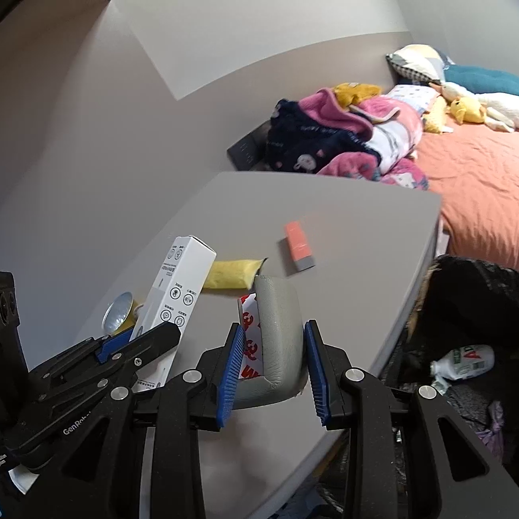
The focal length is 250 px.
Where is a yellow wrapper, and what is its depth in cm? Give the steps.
Pixel: (226, 274)
Opposite edges: (233, 261), (234, 288)
Size in pixels = sqrt((234 - 233)**2 + (288 - 261)**2) = 27 px
Actual size ~ 3.4 cm
Depth = focal length * actual size / size in pixels = 250 * 3.4 / 27 = 31.5 cm
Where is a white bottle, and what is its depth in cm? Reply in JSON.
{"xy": [465, 363], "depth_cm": 32.6}
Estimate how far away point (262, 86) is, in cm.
55.0
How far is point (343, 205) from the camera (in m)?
0.317
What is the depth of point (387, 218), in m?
0.272
